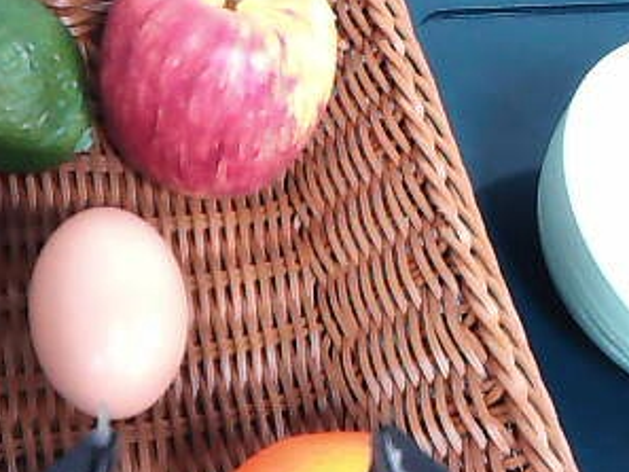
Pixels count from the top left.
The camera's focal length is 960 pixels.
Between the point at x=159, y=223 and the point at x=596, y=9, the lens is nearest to the point at x=159, y=223.
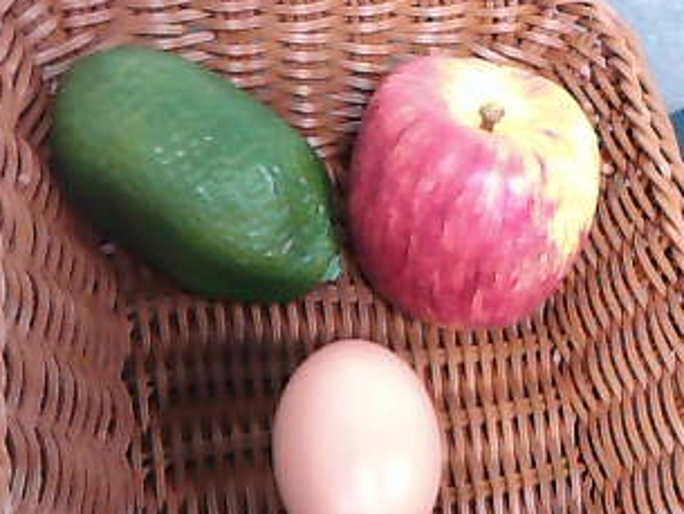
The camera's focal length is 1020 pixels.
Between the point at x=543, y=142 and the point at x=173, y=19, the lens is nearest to the point at x=543, y=142.
